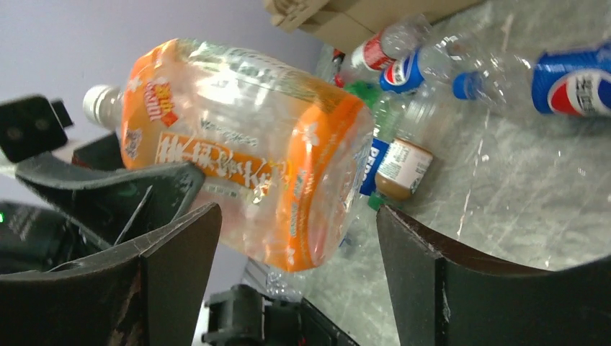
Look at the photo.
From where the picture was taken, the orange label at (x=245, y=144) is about 16.4 centimetres away.
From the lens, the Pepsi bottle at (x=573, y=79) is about 23.0 centimetres away.
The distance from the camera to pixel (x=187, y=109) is 17.2 centimetres.
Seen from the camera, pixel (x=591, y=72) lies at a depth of 22.0 centimetres.
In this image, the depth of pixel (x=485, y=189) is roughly 32.1 centimetres.
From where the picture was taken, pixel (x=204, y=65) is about 16.6 centimetres away.
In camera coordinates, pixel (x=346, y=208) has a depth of 18.0 centimetres.
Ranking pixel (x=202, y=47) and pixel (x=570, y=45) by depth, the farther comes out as pixel (x=570, y=45).
